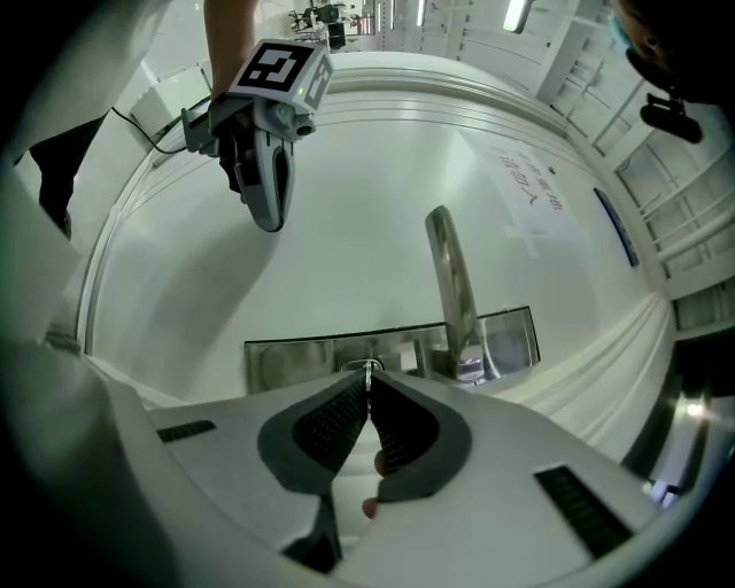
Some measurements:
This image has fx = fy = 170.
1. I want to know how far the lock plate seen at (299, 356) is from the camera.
0.153 m.
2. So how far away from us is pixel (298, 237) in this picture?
0.202 m.
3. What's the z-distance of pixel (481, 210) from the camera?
0.212 m.
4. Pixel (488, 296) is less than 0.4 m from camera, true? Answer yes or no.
Yes.
